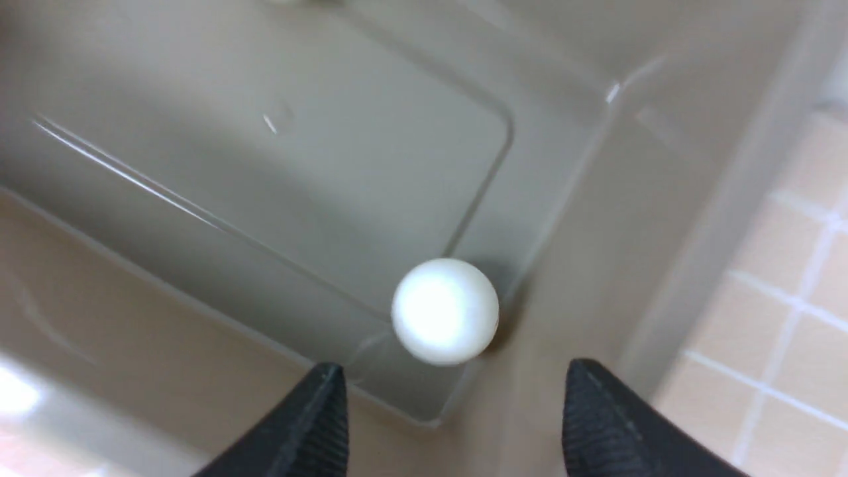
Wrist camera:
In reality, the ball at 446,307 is 3.9 cm wide.
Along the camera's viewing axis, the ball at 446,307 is 21.2 cm out.
